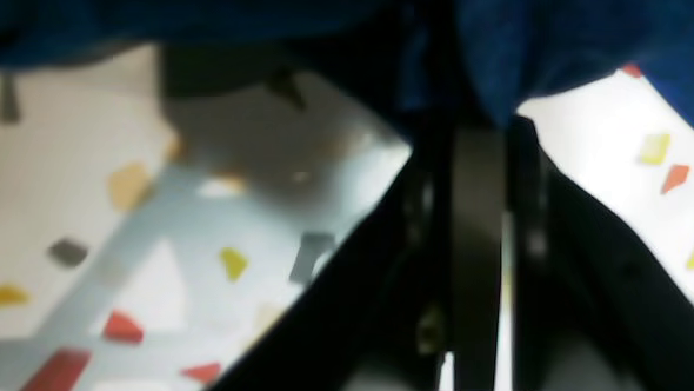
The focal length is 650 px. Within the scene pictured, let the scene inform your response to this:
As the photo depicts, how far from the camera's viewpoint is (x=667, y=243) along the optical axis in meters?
0.14

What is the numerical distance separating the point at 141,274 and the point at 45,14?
0.05m

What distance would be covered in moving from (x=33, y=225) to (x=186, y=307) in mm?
32

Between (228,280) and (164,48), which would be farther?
(228,280)

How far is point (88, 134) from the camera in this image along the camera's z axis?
0.13 m

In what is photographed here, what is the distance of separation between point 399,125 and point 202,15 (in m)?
0.04

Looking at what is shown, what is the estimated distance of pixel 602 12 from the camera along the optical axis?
10.5cm

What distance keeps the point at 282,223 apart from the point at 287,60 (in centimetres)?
3.4

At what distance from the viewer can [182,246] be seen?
0.463ft

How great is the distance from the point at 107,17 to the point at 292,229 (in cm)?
5.1

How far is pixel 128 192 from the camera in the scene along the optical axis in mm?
136

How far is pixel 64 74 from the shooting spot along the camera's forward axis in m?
0.13

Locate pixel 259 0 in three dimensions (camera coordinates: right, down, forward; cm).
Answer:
(-1.3, -3.1, 11.2)

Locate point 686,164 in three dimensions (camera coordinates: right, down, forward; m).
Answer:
(0.075, -0.007, 0.131)

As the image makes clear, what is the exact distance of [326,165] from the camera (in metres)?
0.13

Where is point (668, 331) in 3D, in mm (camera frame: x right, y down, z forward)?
(35, 15, 64)

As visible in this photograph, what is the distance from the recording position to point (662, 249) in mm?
141

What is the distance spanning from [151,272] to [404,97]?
0.217ft

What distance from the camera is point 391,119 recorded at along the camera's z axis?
0.12 metres
